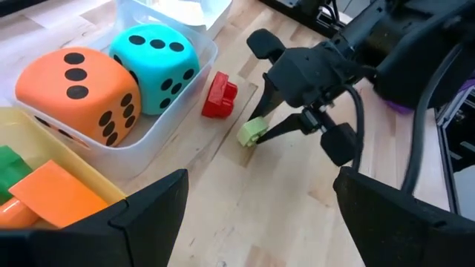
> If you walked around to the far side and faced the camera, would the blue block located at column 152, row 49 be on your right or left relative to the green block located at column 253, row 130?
right
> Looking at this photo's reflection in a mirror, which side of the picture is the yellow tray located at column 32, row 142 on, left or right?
right
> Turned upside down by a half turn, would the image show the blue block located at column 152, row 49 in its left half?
no
